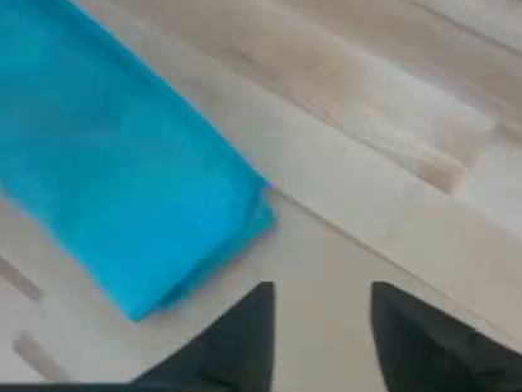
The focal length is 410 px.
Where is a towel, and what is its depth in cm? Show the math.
Position in the image: (89, 142)
Endpoints: (7, 196), (137, 60)
Size in pixels = sqrt((137 - 7)**2 + (196 - 60)**2) = 188 px
Real size ~ 12.0 cm
Distance from the camera = focal length * real size / size in pixels = 410 * 12.0 / 188 = 26.2 cm
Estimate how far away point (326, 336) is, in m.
0.219
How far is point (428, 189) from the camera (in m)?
0.211
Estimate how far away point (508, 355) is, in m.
0.067
